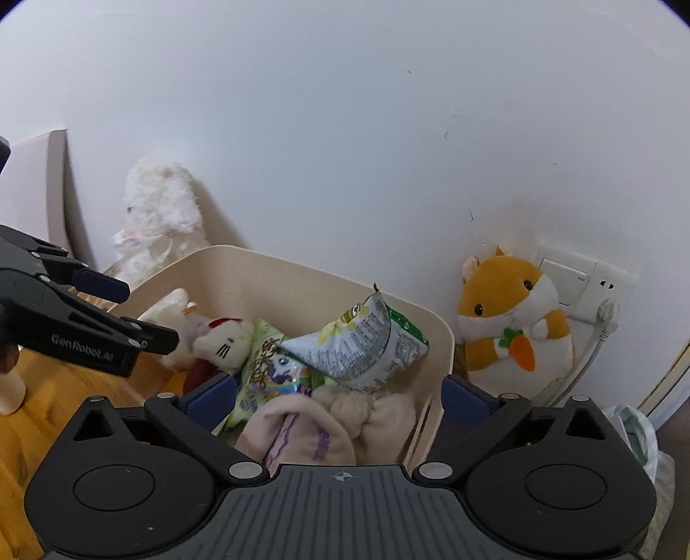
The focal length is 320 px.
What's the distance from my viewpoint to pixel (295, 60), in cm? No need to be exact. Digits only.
28

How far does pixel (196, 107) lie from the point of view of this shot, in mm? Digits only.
347

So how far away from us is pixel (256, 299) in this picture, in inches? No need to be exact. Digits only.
15

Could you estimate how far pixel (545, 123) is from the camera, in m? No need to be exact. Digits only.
0.24

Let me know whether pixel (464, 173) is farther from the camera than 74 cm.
no

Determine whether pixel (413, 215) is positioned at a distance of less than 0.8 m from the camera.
yes

